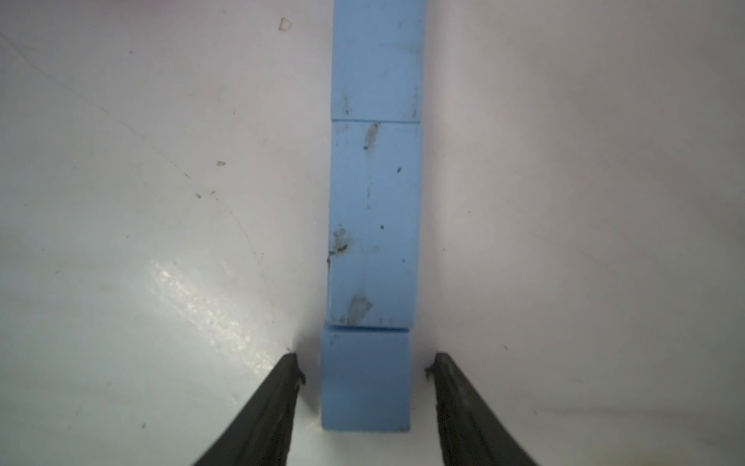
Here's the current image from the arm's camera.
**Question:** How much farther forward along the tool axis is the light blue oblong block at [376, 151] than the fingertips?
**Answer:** 2.1 centimetres

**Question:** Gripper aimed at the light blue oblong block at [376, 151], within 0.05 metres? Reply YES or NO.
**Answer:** NO

